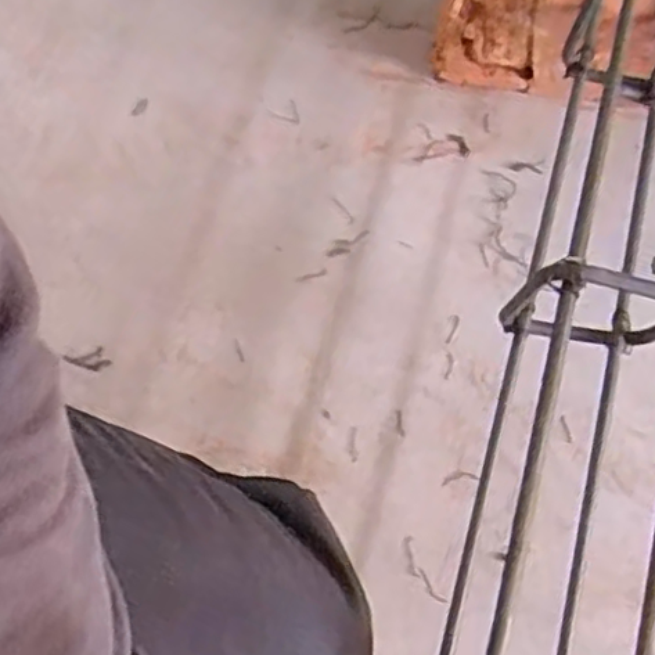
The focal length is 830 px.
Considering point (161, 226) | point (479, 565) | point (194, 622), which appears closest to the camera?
point (194, 622)

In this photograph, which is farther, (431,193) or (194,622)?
(431,193)

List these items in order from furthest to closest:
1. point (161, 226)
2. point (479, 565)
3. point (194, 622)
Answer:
point (161, 226) > point (479, 565) > point (194, 622)

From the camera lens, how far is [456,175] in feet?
2.072

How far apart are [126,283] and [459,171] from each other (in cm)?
25.9

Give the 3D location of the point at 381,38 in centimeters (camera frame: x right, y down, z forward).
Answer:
(4.3, -22.9, 67.1)

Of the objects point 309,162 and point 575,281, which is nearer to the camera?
point 575,281

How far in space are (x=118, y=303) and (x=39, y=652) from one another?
358 mm

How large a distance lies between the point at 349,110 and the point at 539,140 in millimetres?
145

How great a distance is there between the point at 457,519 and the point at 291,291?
19.5 cm

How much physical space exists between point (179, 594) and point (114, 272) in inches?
12.19

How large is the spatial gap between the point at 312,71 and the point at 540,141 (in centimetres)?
18.4

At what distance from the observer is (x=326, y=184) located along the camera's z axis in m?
0.618

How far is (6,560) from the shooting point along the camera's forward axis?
23.4 centimetres

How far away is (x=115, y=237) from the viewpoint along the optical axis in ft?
1.939

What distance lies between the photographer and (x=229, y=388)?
0.565 m

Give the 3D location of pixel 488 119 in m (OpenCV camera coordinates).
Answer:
(0.123, -0.158, 0.644)

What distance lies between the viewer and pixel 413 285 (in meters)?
0.597

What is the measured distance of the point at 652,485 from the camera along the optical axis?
1.776 feet

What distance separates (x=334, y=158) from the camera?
0.625 metres

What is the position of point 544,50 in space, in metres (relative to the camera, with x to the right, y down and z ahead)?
(0.158, -0.201, 0.614)

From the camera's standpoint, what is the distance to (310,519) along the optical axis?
380 millimetres

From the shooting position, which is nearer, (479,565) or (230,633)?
(230,633)
